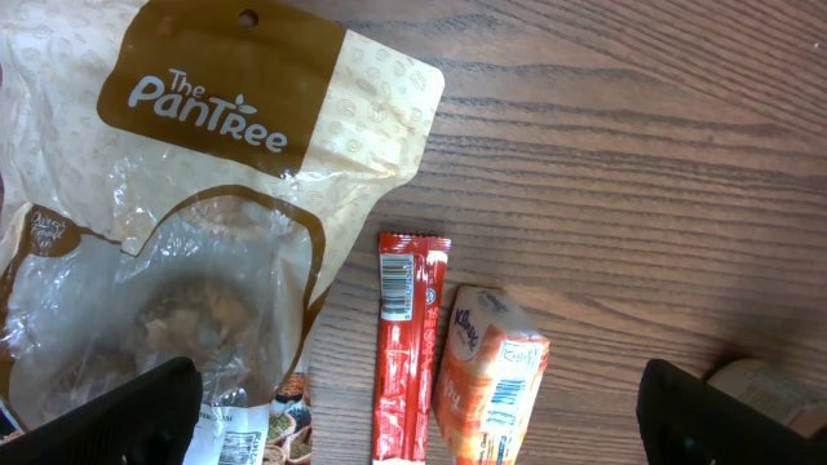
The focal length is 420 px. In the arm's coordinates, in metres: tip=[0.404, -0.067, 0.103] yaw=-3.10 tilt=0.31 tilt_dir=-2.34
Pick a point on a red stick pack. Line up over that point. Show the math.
Red stick pack: at (411, 253)
Going straight down, the gripper lands at: (359, 249)
Error right in the picture ≈ 0.024 m
Error up in the picture ≈ -0.001 m
Picture right, in the arm's axes = (cos(yaw), sin(yaw)) = (cos(-3.10), sin(-3.10)) = (-0.999, -0.042)
Picture up, in the arm's axes = (-sin(yaw), cos(yaw)) = (0.042, -0.999)
Move = error right * picture right + error up * picture up = 0.024 * (-0.999, -0.042) + (-0.001) * (0.042, -0.999) = (-0.024, 0.000) m
Target = tip + move = (0.404, -0.067) + (-0.024, 0.000) = (0.380, -0.067) m
Distance to move = sqrt((-0.024)^2 + 0.000^2) = 0.024 m
Already lined up (within 0.02 m)? 0.024 >= 0.02, so no
